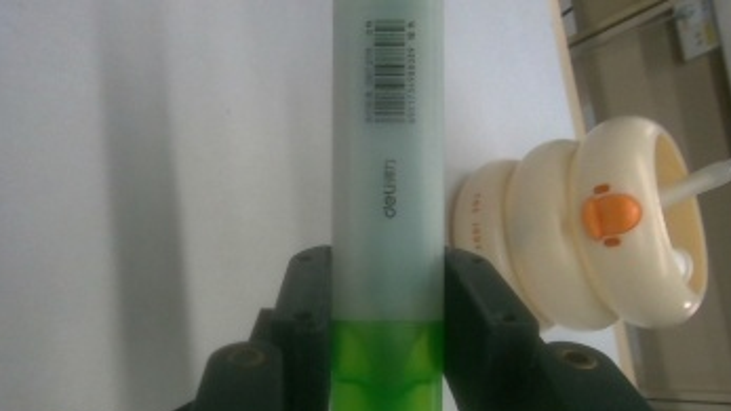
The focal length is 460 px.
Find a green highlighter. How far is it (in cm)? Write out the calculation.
Position in the image: (386, 30)
Endpoints: (332, 252), (442, 253)
Span in pixels = √((442 − 332)² + (253 − 252)²) = 110 px
Physical span ≈ 2.0 cm
Distance = focal length × physical span / span in pixels = 460 × 2.0 / 110 = 8.4 cm
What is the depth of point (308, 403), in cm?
7.0
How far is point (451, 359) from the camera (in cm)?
8.0
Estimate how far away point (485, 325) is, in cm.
6.8
